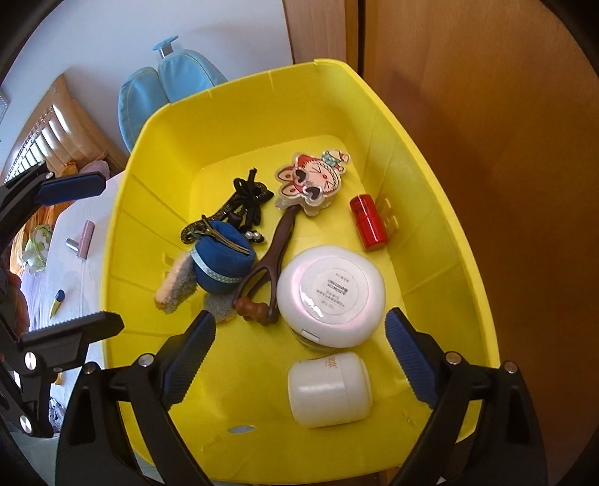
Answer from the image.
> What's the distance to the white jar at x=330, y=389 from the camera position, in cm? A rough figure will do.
14 cm, roughly.
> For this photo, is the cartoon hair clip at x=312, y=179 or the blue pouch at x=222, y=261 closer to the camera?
That's the blue pouch.
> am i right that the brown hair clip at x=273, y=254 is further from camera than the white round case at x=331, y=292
yes
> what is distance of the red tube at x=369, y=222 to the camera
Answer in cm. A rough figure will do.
I'd say 22 cm.
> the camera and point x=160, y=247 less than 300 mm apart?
yes
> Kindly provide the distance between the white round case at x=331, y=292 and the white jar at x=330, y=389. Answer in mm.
Roughly 71 mm.
